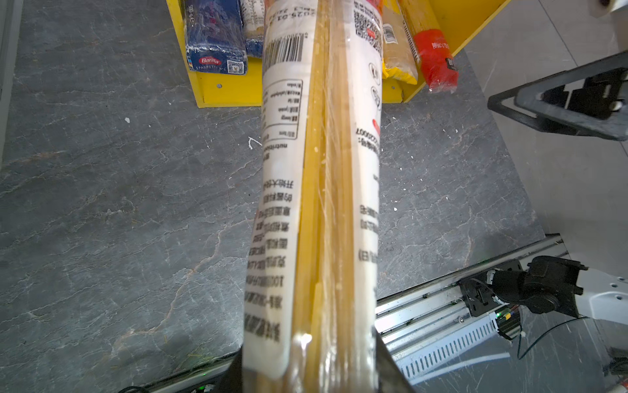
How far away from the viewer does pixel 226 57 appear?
0.881 ft

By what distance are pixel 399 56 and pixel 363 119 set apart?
35.8cm

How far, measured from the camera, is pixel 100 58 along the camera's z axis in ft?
1.294

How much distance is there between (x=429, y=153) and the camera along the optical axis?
0.568m

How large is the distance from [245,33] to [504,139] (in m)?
0.813

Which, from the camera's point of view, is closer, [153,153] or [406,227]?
[153,153]

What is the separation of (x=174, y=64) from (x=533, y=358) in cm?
95.5

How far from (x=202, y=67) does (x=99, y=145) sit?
23.9 cm

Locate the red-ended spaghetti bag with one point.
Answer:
[316,204]

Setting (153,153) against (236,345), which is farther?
(153,153)

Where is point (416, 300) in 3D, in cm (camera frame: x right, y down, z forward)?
(20.9, 21.5, 44.6)

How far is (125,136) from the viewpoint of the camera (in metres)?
0.372

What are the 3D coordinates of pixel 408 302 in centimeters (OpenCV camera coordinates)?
(18.9, 21.6, 43.8)

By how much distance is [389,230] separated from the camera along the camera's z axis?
1.542 ft

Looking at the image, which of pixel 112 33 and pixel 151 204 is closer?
pixel 151 204

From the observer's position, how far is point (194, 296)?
33.7cm

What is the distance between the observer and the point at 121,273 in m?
0.320

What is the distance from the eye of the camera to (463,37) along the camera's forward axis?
0.428 metres
